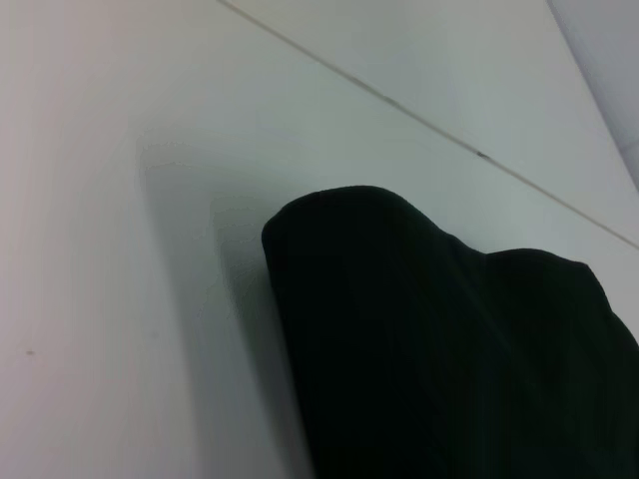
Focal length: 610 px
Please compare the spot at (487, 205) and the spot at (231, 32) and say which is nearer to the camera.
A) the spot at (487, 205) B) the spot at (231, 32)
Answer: B)
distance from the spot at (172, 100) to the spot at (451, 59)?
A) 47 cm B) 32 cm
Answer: B)
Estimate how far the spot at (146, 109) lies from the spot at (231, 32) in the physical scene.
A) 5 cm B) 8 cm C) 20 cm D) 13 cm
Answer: B)
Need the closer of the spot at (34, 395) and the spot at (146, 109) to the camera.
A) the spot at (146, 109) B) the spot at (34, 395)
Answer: B)
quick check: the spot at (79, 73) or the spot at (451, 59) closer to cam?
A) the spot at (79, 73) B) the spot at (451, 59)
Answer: A)
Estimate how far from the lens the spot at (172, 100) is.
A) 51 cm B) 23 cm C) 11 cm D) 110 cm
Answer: B)
